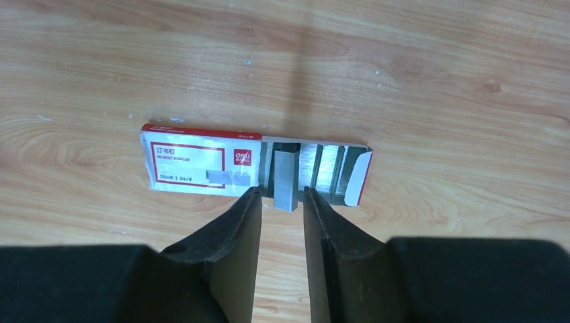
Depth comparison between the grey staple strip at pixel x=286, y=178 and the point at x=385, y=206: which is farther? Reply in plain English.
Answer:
That would be the point at x=385, y=206.
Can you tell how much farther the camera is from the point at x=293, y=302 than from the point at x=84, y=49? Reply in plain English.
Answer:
85 mm, approximately.
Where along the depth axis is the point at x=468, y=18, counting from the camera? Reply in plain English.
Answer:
140 mm, roughly.
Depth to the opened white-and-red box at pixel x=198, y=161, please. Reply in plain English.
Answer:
Depth: 165 mm.
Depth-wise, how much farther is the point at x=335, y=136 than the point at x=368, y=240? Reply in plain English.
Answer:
By about 90 mm.
